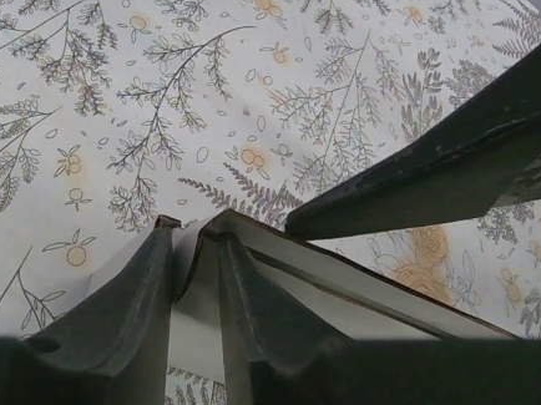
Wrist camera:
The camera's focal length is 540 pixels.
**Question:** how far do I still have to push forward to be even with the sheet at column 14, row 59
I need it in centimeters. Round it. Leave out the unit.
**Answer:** 12

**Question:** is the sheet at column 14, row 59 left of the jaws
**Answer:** yes

